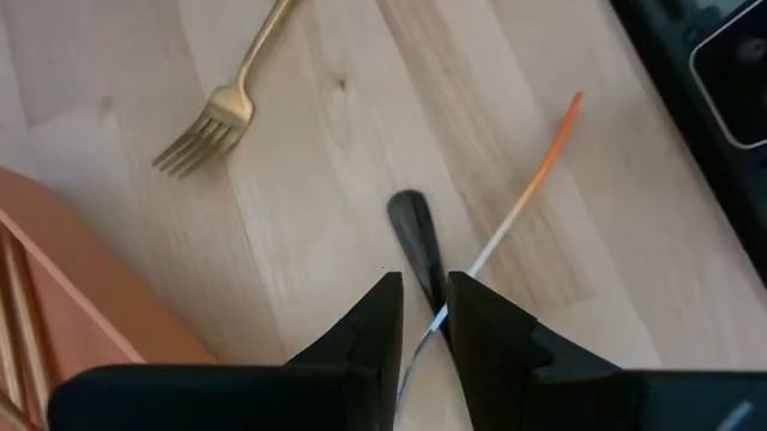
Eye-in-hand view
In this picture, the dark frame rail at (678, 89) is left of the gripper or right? right
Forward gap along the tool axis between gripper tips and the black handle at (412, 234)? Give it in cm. 5.6 cm
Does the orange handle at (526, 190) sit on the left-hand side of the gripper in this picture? no
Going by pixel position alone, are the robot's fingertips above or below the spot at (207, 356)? above
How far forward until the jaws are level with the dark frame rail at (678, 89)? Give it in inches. 2.8 in
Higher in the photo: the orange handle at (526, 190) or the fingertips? the orange handle at (526, 190)
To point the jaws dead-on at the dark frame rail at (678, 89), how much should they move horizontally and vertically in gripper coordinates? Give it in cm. 10.9 cm right, then 5.2 cm up
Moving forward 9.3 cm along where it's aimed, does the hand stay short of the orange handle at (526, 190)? no
